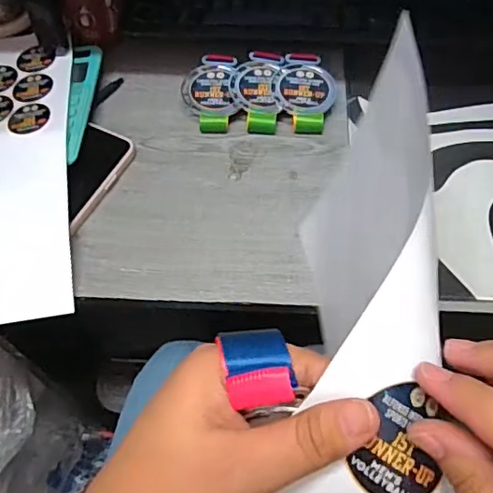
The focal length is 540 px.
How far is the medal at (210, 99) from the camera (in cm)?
51.2
